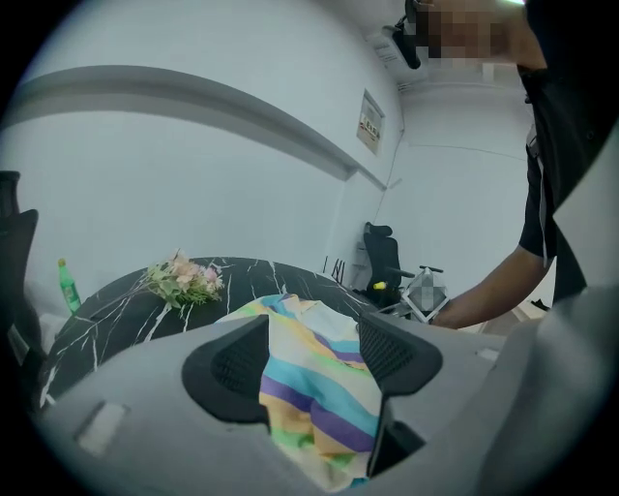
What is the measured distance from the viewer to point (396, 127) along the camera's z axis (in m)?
1.430

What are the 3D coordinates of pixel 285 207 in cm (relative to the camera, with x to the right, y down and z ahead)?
(-18.3, -25.1, 99.3)

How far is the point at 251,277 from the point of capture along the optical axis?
468 millimetres

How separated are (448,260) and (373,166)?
1268mm

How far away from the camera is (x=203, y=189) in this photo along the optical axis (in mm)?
621

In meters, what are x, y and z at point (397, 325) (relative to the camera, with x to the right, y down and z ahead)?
(0.043, 0.041, 0.062)

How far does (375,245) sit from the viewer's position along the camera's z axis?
4.749 feet

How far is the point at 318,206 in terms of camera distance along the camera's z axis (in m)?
1.197

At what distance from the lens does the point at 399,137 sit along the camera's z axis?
60.11 inches

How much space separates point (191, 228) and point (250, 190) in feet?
1.276

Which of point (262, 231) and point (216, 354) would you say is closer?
point (216, 354)

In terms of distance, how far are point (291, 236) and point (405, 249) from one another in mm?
1310

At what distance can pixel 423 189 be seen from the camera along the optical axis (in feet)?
4.568

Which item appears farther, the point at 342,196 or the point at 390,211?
the point at 390,211

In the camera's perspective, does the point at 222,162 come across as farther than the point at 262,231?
No

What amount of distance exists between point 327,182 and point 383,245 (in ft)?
2.927

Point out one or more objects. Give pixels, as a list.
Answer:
- green bottle [65,284]
- striped cloth [324,408]

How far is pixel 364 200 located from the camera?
146.7 centimetres
